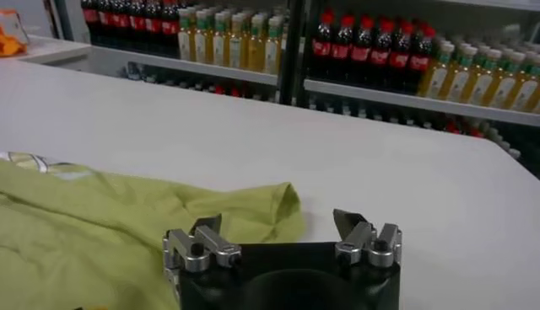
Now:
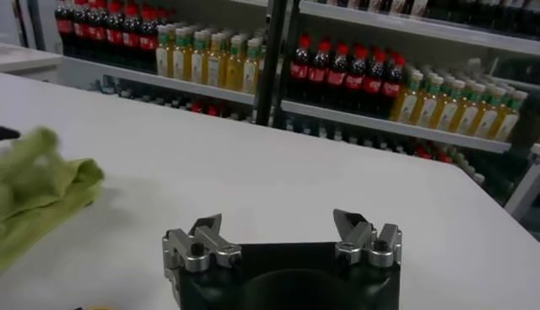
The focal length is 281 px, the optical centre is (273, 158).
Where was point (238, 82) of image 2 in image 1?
[260, 62]
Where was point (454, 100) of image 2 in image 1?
[488, 72]
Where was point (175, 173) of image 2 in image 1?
[208, 154]
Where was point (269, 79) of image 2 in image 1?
[291, 58]
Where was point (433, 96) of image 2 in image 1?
[465, 68]
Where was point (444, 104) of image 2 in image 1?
[477, 76]
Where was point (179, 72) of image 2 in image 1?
[201, 55]
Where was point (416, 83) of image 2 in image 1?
[446, 55]
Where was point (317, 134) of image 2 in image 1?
[341, 112]
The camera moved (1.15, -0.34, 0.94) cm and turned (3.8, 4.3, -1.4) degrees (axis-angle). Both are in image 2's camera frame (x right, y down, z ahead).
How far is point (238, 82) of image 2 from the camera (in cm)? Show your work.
Same point in image 1: (260, 62)
Lens distortion: small
Without the rotation = (260, 62) rotated by (-3.8, -4.3, 1.4) degrees = (241, 81)
Disparity in x = 241 − 238 = 3 px, too small to triangulate
Depth ≈ 111.2 cm
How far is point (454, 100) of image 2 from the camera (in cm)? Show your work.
Same point in image 1: (488, 72)
Lens distortion: small
Without the rotation = (488, 72) rotated by (-3.8, -4.3, 1.4) degrees = (455, 100)
Disparity in x = 455 − 454 = 1 px, too small to triangulate
Depth ≈ 101.5 cm
